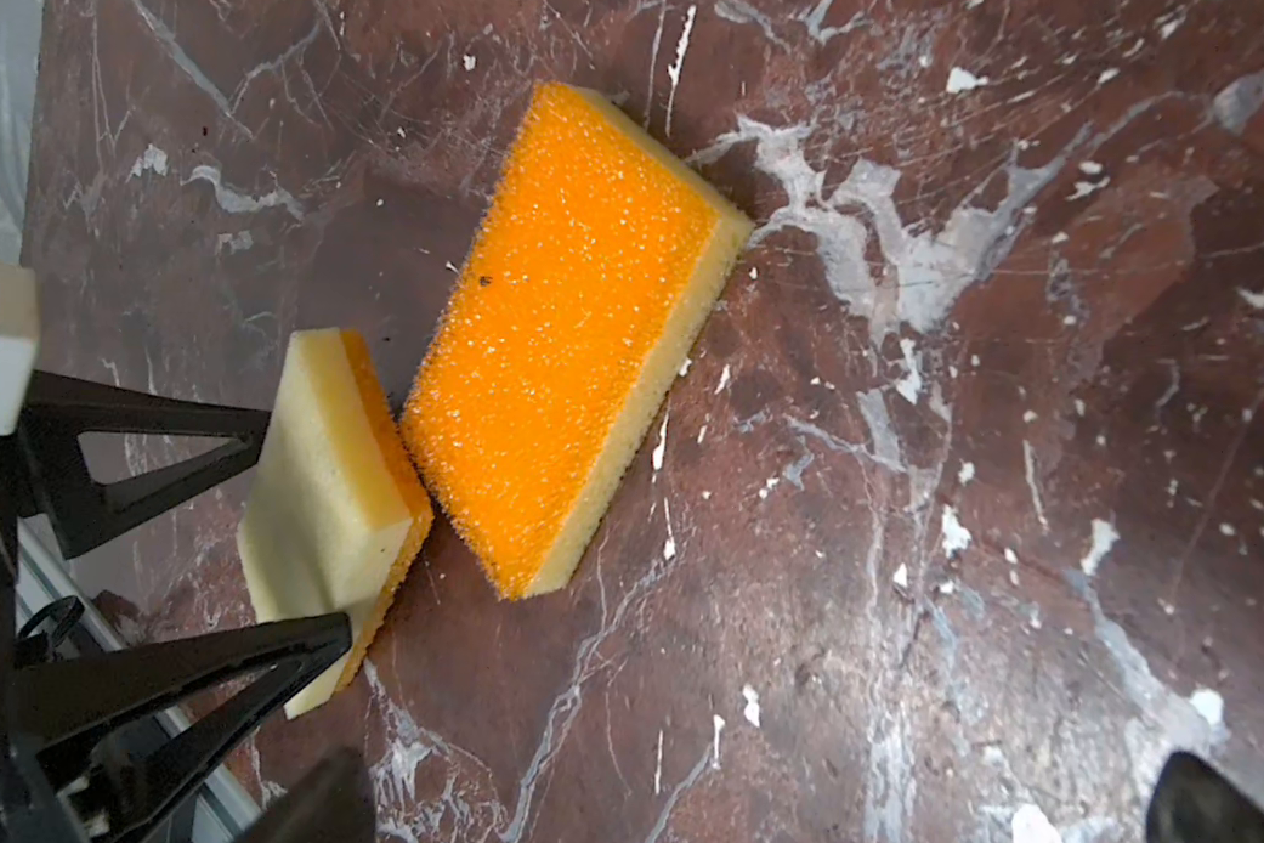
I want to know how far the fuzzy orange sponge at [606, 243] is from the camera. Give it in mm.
204 mm.

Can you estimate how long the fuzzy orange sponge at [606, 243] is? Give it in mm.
116 mm.

